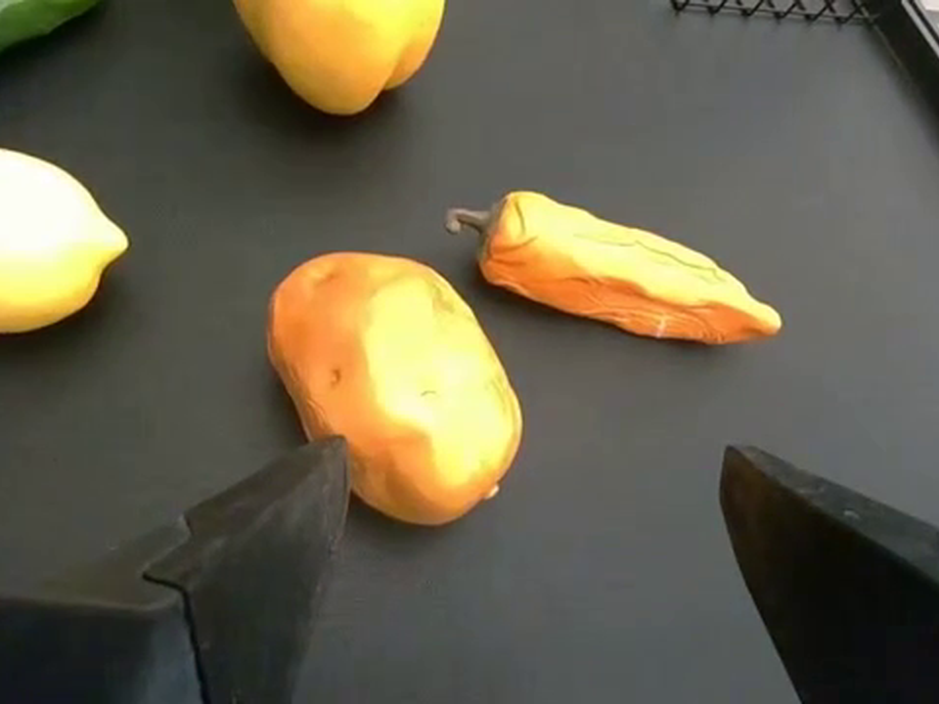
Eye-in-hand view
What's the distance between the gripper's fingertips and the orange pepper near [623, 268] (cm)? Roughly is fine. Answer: Around 15 cm to the orange pepper near [623, 268].
